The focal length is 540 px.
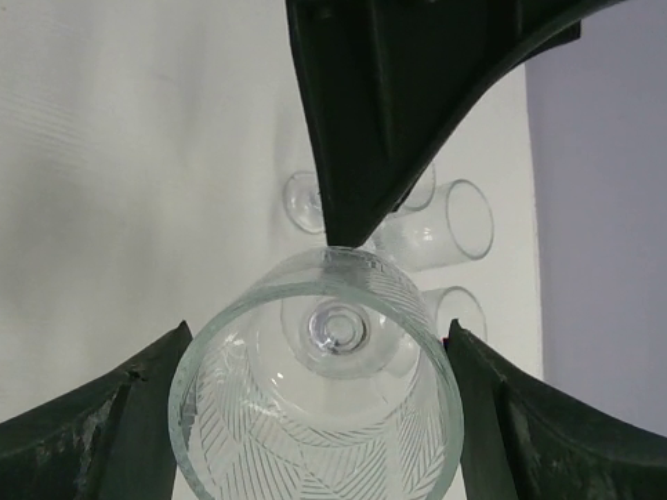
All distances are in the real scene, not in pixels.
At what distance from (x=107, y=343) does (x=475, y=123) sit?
0.536 metres

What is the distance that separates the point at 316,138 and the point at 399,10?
0.043m

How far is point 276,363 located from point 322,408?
0.75 inches

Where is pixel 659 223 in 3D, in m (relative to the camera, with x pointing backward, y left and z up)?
(-0.656, -0.400, 0.033)

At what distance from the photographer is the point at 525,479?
0.278 feet

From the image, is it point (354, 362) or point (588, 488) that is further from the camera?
point (354, 362)

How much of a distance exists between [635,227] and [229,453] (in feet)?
2.244

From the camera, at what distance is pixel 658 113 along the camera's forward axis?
0.689 metres

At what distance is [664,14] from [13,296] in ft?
2.674

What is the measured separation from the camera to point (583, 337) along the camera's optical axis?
690 mm

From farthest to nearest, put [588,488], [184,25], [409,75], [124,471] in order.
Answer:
[184,25] → [409,75] → [124,471] → [588,488]

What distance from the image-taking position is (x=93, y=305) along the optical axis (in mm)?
342

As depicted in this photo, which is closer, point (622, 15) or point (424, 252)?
point (424, 252)

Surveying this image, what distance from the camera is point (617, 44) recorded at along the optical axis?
0.753 metres

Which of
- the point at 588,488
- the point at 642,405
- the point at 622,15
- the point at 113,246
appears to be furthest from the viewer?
the point at 622,15

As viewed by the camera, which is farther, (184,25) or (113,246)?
(184,25)

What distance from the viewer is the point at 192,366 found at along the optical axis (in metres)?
0.121

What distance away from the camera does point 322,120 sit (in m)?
0.163

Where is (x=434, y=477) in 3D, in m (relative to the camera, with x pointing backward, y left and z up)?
(-0.123, -0.023, -0.052)

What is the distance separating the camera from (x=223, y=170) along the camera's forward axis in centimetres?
42.7

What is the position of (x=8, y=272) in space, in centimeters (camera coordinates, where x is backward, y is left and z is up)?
(-31.4, 18.8, -1.3)

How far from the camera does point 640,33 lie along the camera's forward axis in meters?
0.733

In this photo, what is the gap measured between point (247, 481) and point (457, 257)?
0.332 metres
